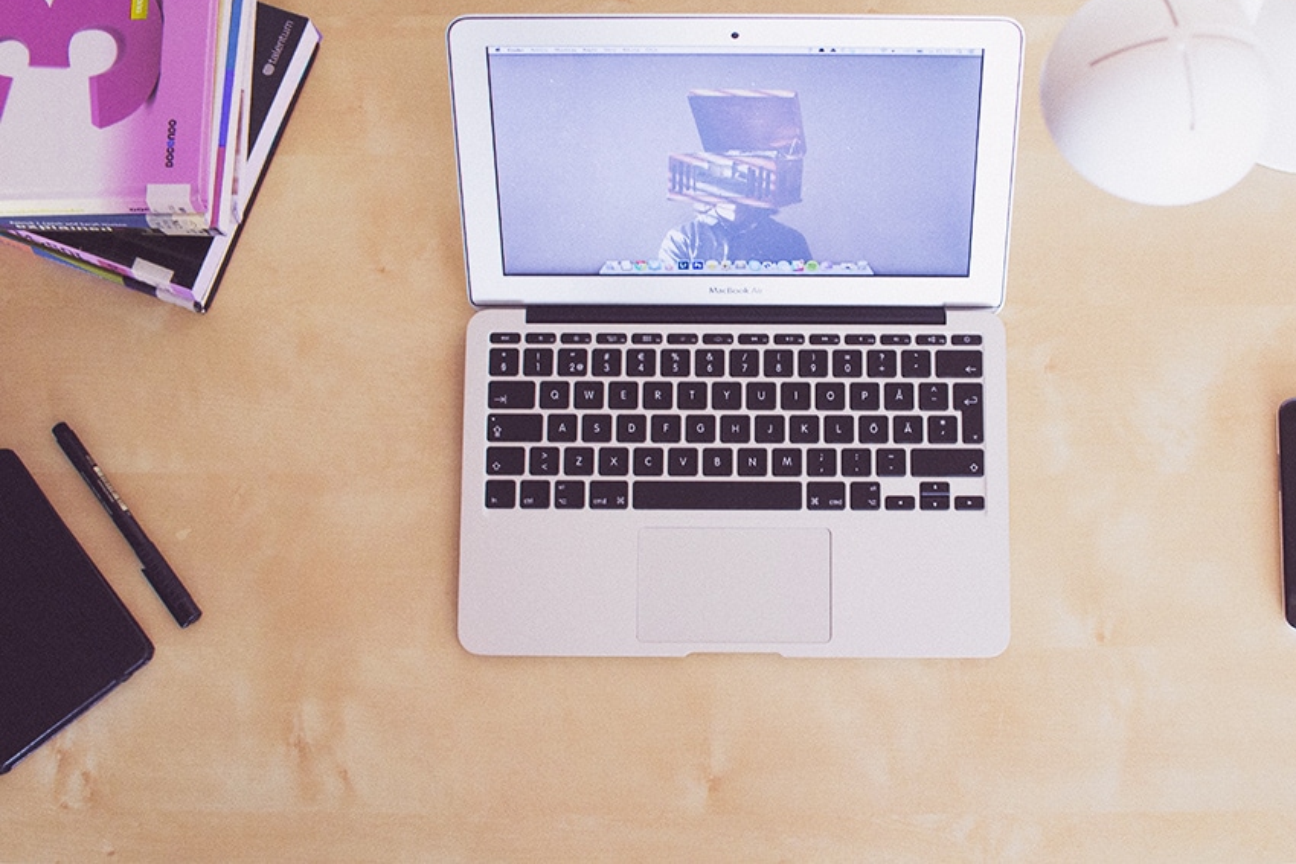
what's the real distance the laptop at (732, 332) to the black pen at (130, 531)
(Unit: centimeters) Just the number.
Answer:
35.3
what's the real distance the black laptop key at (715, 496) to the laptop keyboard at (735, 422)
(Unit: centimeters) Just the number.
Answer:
4.2
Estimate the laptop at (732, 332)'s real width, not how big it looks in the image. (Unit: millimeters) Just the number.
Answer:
296
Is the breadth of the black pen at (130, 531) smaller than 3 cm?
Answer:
yes
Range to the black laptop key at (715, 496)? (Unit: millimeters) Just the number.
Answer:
847
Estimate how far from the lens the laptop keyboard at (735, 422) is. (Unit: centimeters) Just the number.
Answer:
85.3
